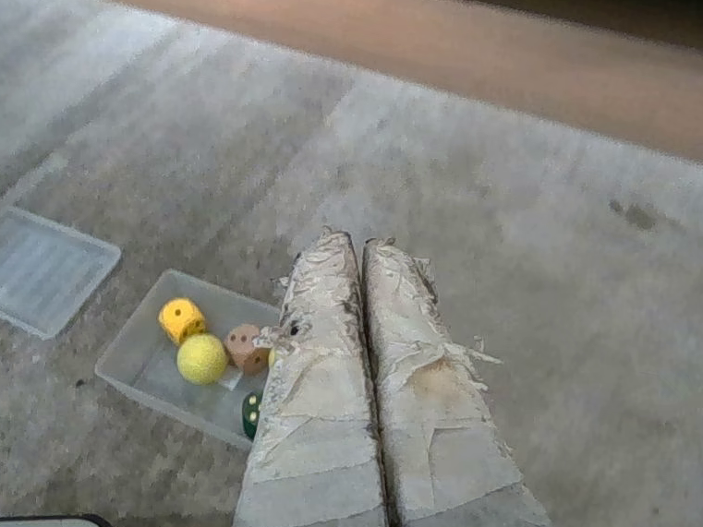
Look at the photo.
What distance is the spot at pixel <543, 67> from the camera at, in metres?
Its depth is about 1.183 m.

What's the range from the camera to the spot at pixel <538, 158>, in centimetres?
The depth is 102.7 cm.

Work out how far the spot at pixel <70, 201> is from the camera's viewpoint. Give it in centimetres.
Estimated at 102.3 cm.

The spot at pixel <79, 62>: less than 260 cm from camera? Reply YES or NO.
YES.

